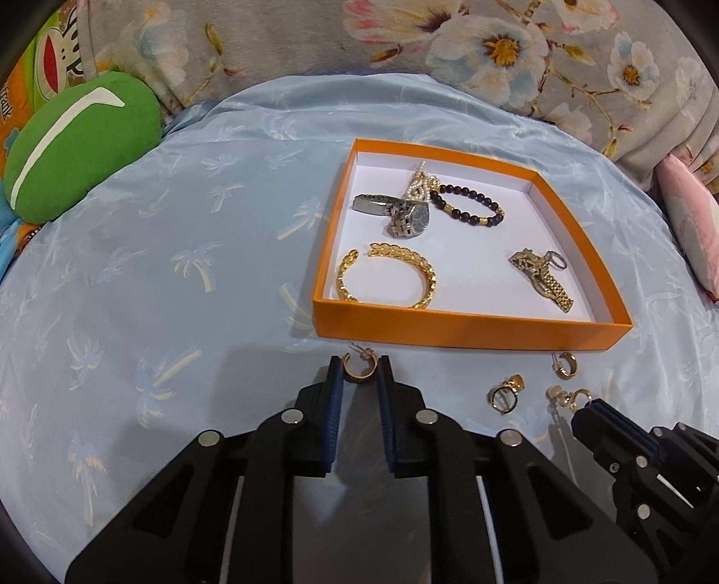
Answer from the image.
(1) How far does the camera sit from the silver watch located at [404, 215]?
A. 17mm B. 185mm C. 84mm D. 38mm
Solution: B.
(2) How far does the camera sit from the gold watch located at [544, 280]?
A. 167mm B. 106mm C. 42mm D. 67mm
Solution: A.
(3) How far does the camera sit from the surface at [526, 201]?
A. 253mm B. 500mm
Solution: A.
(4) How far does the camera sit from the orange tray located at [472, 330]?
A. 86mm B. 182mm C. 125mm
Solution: C.
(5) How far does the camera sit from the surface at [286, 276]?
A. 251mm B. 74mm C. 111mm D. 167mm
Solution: D.
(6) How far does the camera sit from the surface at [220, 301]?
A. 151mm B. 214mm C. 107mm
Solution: A.
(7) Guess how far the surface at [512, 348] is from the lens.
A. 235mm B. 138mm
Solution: B.
